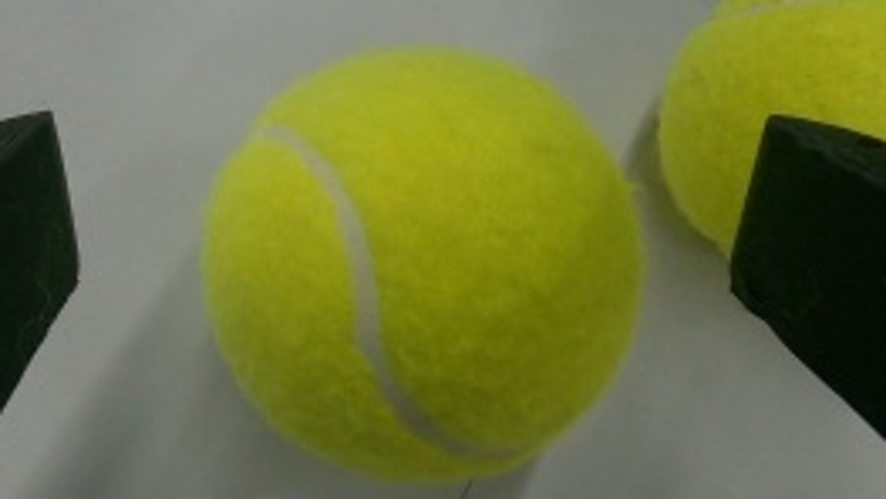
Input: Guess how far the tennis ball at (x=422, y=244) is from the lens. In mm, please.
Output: It's about 86mm away.
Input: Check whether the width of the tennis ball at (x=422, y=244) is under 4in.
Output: Yes.
